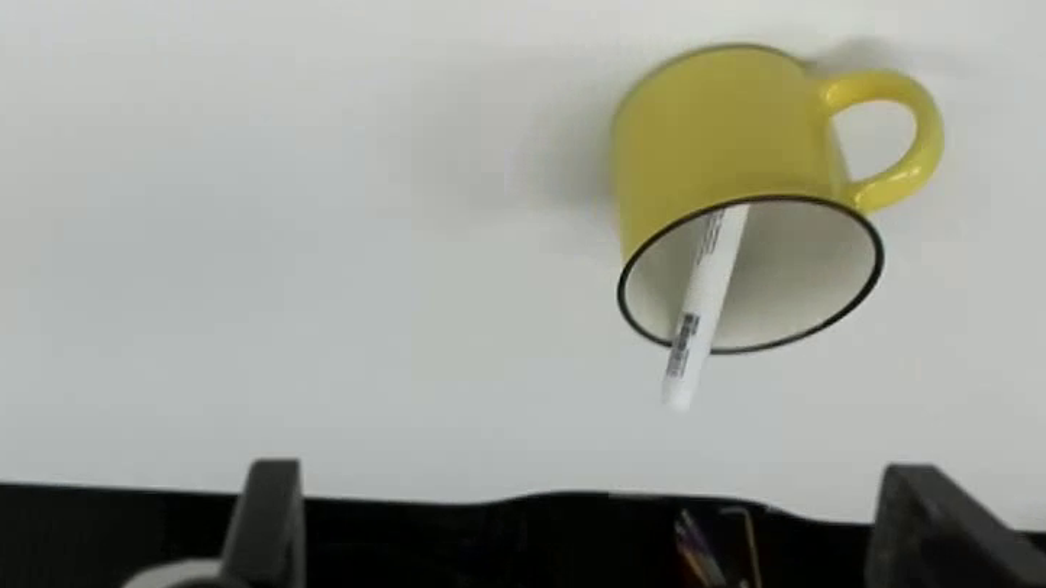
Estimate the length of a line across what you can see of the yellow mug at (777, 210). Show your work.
Physical size ≈ 11.5 cm
Opposite edges: (777, 51), (777, 345)
Apparent size = 345 − 51 = 294 px
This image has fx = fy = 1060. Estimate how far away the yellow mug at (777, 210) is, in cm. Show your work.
Distance from the camera = focal length × physical size ÷ apparent size = 1060 × 11.5 ÷ 294 = 41.5 cm
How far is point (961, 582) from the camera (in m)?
0.134
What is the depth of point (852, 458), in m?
0.695
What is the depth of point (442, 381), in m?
0.620
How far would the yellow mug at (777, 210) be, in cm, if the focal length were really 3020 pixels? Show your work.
Distance from the camera = focal length × physical size ÷ apparent size = 3020 × 11.5 ÷ 294 = 118.1 cm
